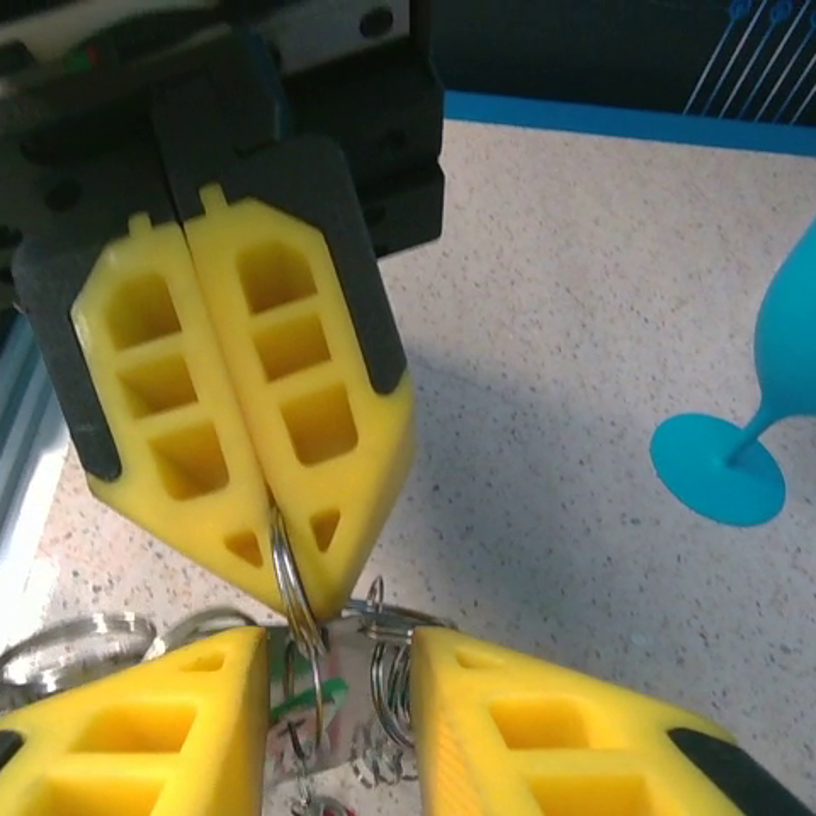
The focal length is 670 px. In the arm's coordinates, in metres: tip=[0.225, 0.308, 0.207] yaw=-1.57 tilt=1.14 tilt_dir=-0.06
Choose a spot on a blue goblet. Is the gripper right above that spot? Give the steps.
Blue goblet: pixel (813, 327)
Going straight down, the gripper lands: below the picture
Error right in the picture ~ 0.202 m
Error up in the picture ~ 0.161 m
Picture right, in the arm's axes = (cos(yaw), sin(yaw)) = (cos(-1.57), sin(-1.57)) = (0.001, -1.000)
Picture up, in the arm's axes = (-sin(yaw), cos(yaw)) = (1.000, 0.001)
Move = error right * picture right + error up * picture up = 0.202 * (0.001, -1.000) + 0.161 * (1.000, 0.001) = (0.161, -0.202) m
Goal = tip + move = (0.225, 0.308) + (0.161, -0.202) = (0.386, 0.106) m
Length of the move = sqrt(0.161**2 + (-0.202)**2) = 0.258 m
Lined up (within 0.02 m)? 0.258 >= 0.02, so no
